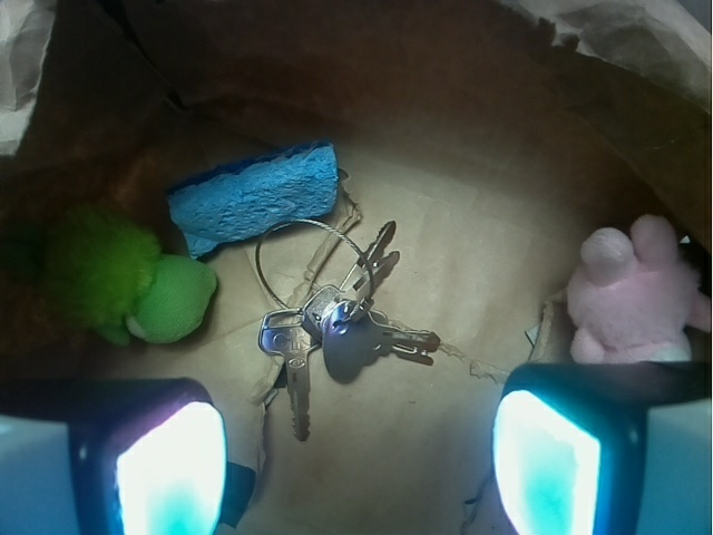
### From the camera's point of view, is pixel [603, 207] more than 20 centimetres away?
No

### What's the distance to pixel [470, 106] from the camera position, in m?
0.144 metres

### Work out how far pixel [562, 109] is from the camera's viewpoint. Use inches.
5.0 inches

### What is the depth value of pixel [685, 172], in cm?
9.8 centimetres

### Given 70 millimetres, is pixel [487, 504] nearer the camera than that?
No

